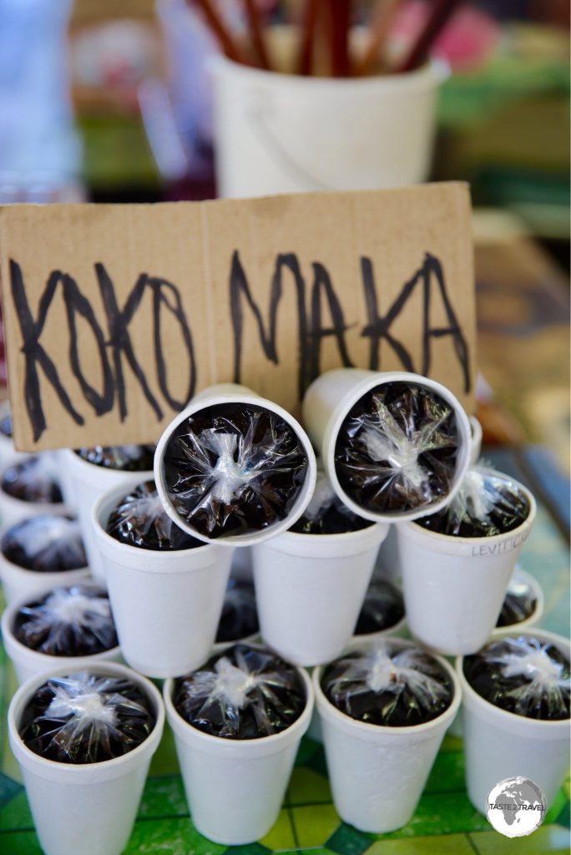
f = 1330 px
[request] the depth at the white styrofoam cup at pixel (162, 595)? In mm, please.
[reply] approximately 717 mm
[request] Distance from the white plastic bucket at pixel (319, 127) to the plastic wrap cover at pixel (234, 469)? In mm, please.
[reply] approximately 437 mm
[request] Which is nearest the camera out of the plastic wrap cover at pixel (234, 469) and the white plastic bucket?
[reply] the plastic wrap cover
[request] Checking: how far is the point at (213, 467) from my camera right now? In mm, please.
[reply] approximately 692 mm
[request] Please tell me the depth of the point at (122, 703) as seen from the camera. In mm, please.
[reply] approximately 730 mm
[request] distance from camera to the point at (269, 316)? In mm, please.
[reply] approximately 793 mm
